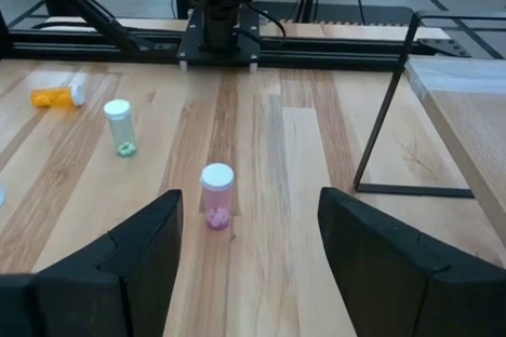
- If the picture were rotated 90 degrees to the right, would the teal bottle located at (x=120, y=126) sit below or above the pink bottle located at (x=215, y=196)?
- Above.
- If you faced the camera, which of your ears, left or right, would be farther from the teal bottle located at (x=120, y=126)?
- Left.
